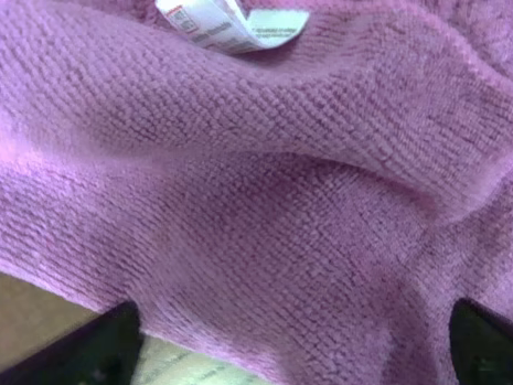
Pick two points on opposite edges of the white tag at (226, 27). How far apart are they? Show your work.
Actual size ≈ 3.4 cm
Endpoints: (174, 27), (302, 27)
Size in pixels = 302 - 174 = 128 px
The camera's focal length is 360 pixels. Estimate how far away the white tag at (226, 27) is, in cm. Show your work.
Distance = focal length * actual size / size in pixels = 360 * 3.4 / 128 = 9.6 cm
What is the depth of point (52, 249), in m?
0.106
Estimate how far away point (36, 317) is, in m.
0.121
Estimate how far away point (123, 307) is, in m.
0.090
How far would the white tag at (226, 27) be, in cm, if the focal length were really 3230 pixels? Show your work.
Distance = focal length * actual size / size in pixels = 3230 * 3.4 / 128 = 85.8 cm
